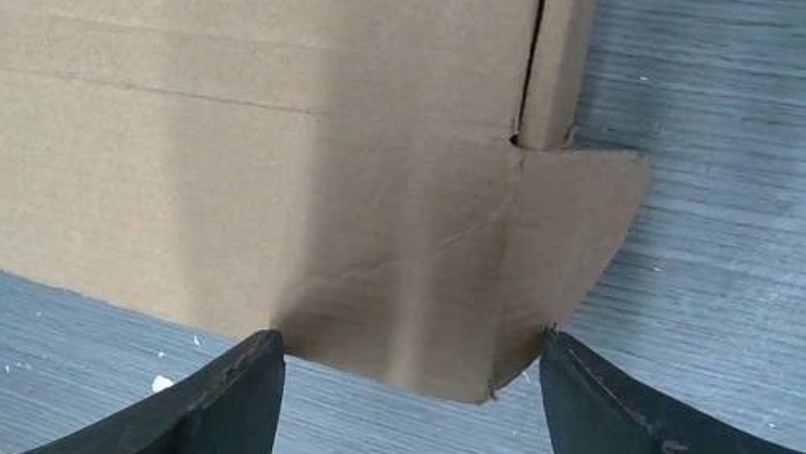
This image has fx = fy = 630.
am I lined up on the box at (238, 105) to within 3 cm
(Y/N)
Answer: N
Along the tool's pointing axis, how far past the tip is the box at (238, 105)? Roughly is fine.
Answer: 3 cm
